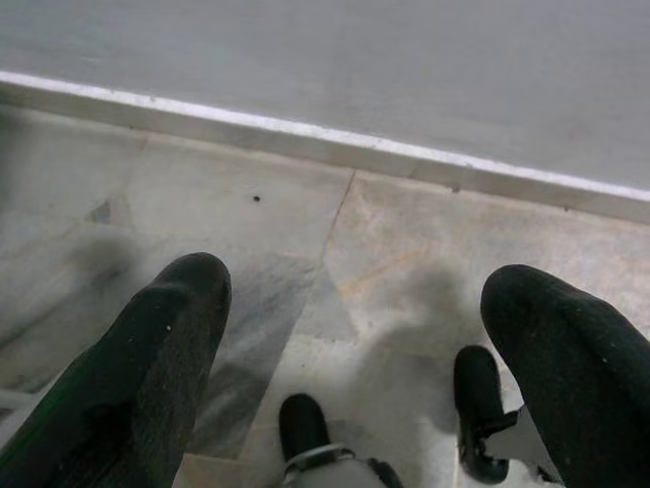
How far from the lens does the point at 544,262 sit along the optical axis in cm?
71.6

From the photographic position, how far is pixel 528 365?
84mm

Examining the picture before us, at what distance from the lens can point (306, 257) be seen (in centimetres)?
69.3

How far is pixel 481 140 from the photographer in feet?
1.97

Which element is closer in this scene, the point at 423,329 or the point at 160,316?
the point at 160,316

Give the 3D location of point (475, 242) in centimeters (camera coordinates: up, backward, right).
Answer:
(0.1, -71.5, 25.3)

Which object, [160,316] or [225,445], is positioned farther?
[225,445]

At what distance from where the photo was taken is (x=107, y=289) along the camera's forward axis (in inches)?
26.18

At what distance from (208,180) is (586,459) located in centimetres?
70.1

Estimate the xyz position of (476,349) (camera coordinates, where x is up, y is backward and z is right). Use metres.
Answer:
(-0.171, -0.665, 0.237)

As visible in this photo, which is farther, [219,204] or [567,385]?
[219,204]

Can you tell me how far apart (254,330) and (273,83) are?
37.4 cm

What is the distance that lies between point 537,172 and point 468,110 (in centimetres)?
20.3

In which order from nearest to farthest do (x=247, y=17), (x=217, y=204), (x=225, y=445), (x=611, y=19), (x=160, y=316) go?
(x=160, y=316), (x=611, y=19), (x=247, y=17), (x=225, y=445), (x=217, y=204)

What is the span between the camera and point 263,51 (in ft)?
1.61

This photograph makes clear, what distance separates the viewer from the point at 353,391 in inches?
25.71

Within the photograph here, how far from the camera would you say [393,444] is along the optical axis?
0.64 m

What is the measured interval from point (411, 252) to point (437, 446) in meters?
0.31

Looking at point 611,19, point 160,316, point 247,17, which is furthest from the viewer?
point 247,17

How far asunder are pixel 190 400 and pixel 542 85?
0.51 metres

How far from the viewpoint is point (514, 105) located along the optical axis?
1.657 feet

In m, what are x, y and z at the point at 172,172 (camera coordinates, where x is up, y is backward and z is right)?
(0.121, -0.707, -0.269)

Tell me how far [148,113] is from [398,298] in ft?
1.66
